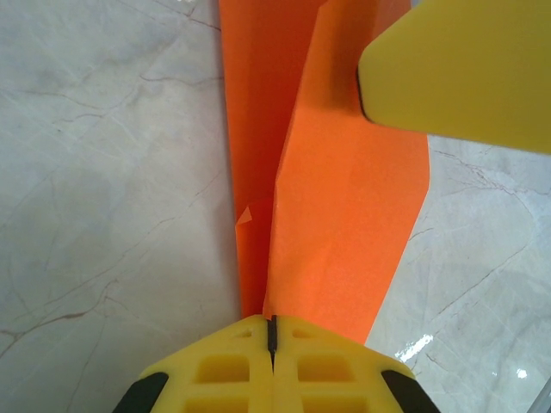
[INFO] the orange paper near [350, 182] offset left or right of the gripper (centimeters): right 2.6
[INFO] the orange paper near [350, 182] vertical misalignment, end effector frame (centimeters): up 3.0
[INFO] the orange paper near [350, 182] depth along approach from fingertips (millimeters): 38
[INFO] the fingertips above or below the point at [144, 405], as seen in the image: above
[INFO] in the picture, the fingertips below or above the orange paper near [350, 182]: below
